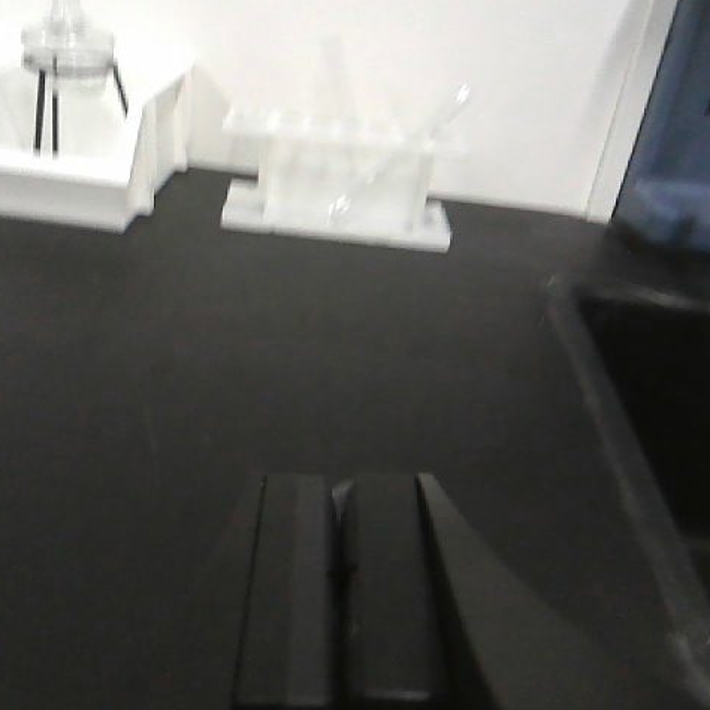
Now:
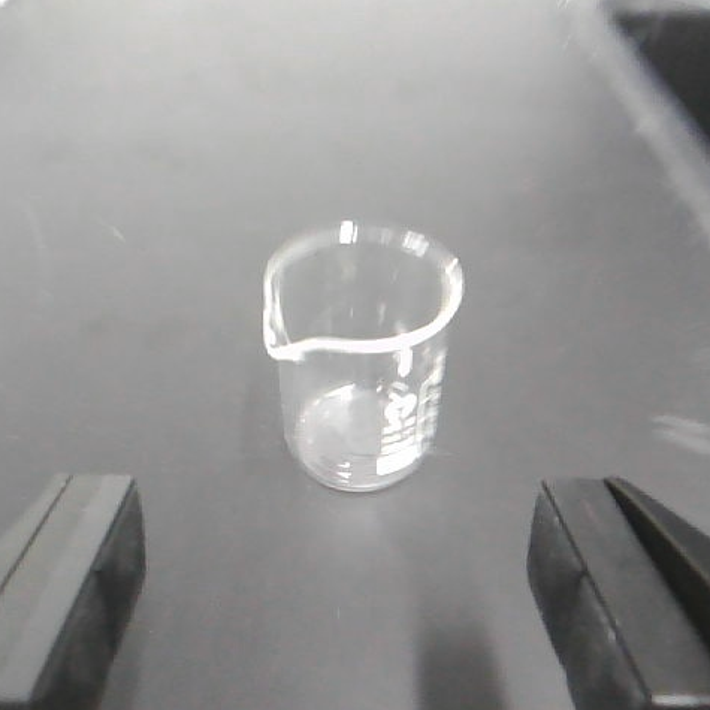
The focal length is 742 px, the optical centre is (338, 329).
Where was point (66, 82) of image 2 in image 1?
[172, 308]
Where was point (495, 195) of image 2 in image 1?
[474, 442]
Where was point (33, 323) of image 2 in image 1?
[148, 501]
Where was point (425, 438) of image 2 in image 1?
hidden
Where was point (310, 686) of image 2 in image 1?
out of view
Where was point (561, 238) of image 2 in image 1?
[516, 484]
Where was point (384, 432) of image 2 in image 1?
hidden
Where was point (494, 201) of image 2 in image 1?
[472, 447]
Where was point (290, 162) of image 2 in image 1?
[330, 395]
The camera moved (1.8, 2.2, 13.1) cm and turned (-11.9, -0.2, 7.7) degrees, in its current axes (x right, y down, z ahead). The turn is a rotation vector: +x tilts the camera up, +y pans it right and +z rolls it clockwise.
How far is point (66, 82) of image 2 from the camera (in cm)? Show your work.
Same point in image 1: (172, 308)
Lens distortion: small
Without the rotation = (172, 308) rotated by (11.9, 0.2, -7.7) degrees = (159, 174)
Disparity in x = 159 - 66 = 93 px
Pixels from centre = 159 - 338 = -179 px
Depth = (focal length * move right - pixels from centre * move ahead) / disparity = (742 * 1.8 - (-179) * 13.1) / 93 = (1335.6 - (-2344.9)) / 93 = 3680.5 / 93 = 39.6 cm
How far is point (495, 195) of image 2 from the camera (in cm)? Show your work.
Same point in image 1: (474, 442)
Lens distortion: small
Without the rotation = (474, 442) rotated by (11.9, 0.2, -7.7) degrees = (479, 268)
Disparity in y = 268 - 195 = 73 px
Pixels from centre = 268 - 329 = -61 px
Depth = (focal length * move down - pixels from centre * move ahead) / disparity = (742 * 2.2 - (-61) * 13.1) / 73 = (1632.4 - (-799.1)) / 73 = 2431.5 / 73 = 33.3 cm
